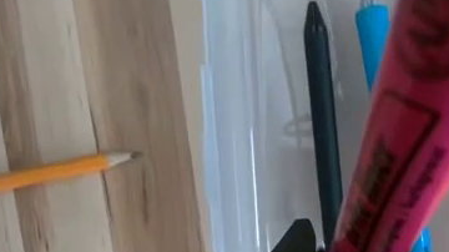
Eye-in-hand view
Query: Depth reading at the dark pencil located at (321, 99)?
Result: About 6.5 in.
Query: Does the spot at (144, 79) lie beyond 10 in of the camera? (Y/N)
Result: N.
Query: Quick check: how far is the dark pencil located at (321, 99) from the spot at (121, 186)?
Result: About 3.9 in.
